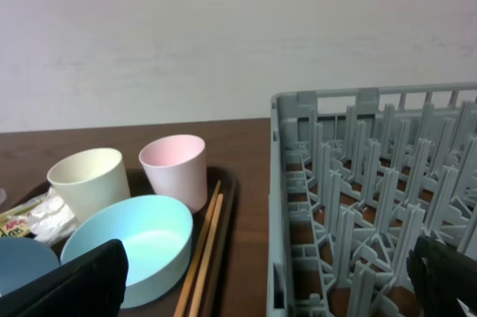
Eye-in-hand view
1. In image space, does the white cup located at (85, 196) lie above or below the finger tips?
above
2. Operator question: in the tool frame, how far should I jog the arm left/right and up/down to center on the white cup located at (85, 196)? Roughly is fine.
left by 0.19 metres / down by 0.09 metres
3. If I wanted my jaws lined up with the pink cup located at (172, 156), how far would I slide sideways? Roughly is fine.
left by 0.12 metres
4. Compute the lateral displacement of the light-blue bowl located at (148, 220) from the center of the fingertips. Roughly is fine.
left by 0.14 metres
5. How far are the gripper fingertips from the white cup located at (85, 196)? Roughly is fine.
0.28 metres
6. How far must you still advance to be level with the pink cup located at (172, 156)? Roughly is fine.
0.27 metres
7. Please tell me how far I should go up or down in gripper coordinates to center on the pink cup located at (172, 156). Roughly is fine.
down by 0.08 metres
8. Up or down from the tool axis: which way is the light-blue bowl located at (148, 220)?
down
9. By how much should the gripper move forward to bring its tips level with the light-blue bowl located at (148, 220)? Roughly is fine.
0.20 metres
